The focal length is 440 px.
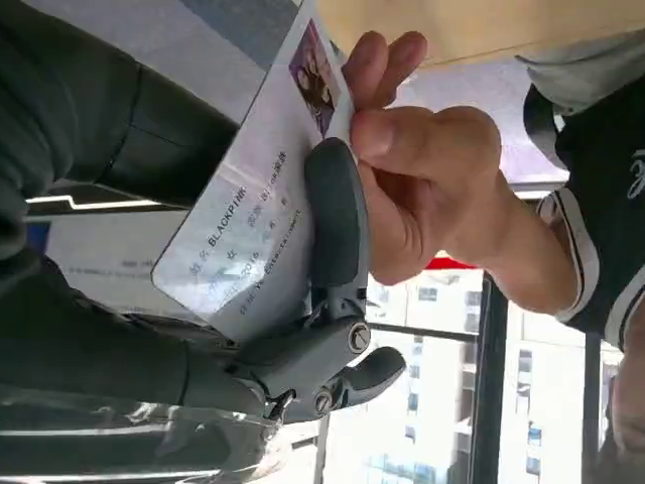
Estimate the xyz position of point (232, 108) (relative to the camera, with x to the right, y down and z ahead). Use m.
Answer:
(-0.519, -0.770, 2.527)

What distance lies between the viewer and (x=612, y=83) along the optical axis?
26.55 inches

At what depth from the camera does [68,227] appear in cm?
442.3

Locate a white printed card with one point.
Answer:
(245,232)

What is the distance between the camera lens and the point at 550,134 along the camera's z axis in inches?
34.43

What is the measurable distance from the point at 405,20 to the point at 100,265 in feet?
13.690

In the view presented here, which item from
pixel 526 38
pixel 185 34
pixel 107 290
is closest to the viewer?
pixel 526 38

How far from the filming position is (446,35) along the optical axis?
501 millimetres

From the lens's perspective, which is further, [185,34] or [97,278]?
[97,278]

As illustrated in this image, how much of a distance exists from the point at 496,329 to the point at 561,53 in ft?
9.014

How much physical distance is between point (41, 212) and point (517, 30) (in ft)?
17.715

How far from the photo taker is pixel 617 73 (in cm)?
65.9

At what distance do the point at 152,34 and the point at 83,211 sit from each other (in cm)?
302.2

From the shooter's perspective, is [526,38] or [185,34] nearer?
[526,38]

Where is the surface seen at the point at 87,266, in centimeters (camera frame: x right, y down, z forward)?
(-222.8, 23.6, 414.3)

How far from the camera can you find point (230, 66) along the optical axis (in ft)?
6.803

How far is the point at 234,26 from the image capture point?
175.8 centimetres

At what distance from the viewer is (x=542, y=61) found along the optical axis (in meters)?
0.714
